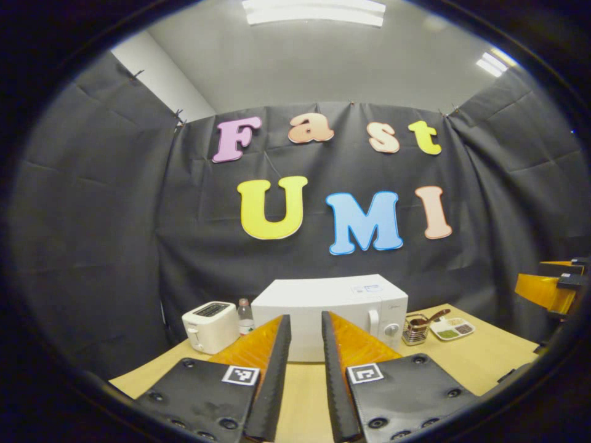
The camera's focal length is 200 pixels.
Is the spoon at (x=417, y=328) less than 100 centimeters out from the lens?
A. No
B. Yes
B
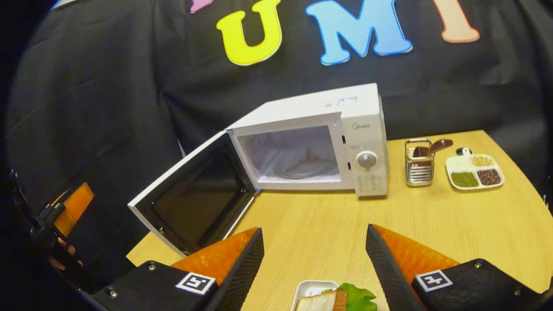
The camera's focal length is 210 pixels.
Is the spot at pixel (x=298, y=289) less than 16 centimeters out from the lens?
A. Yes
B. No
B
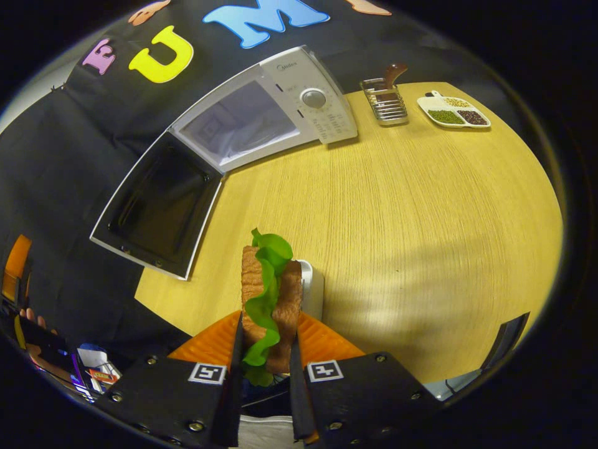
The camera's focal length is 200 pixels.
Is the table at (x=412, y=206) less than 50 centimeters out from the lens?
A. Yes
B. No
A
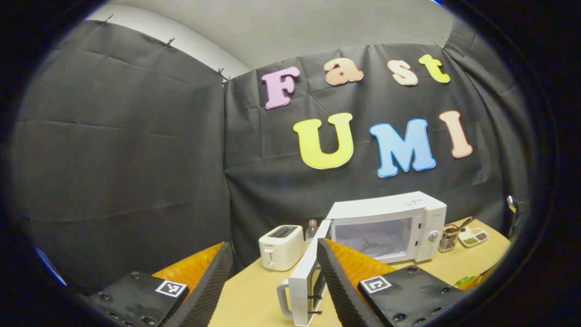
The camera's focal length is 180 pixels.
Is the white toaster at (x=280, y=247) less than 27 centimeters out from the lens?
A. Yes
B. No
B
